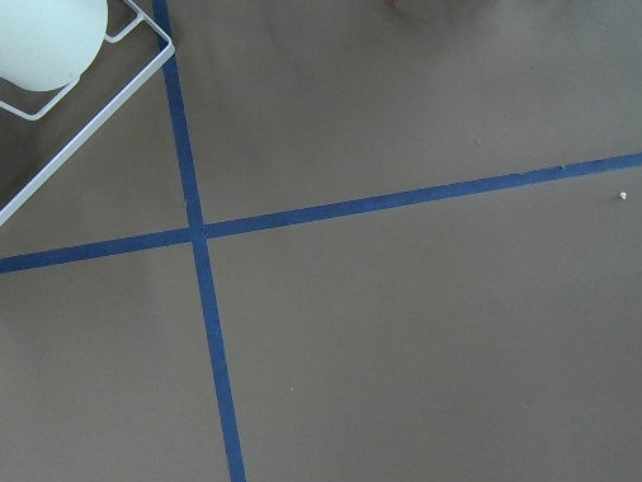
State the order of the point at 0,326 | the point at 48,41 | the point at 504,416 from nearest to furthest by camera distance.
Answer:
the point at 48,41 < the point at 0,326 < the point at 504,416

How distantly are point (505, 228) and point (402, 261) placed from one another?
80 millimetres

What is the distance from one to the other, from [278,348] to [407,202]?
5.34 inches

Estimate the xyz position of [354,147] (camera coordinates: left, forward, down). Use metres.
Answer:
(-0.024, 0.415, -0.066)

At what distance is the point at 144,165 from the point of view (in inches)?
15.85

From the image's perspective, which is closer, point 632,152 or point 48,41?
point 48,41

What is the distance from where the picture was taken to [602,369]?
1.385ft

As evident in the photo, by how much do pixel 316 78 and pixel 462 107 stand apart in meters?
0.108

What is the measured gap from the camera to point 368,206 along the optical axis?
16.30 inches

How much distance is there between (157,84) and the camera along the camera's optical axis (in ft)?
1.332

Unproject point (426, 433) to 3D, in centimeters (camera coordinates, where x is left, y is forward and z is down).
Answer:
(-7.4, 40.9, 13.3)

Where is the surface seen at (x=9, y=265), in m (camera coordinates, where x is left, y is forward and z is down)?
(0.202, 0.392, 0.016)

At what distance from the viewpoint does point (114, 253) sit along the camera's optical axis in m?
0.398

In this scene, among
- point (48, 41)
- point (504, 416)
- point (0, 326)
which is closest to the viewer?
point (48, 41)

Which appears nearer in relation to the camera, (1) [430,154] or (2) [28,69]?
(2) [28,69]

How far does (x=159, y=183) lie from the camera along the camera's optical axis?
40.3 centimetres

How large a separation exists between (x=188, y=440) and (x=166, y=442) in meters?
0.014

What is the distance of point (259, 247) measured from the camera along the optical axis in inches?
15.98

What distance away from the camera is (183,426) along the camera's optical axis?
39.5cm

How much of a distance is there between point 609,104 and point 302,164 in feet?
0.773

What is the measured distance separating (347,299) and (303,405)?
0.077 metres

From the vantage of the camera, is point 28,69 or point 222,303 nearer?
point 28,69

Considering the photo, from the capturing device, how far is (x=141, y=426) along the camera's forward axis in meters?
0.393
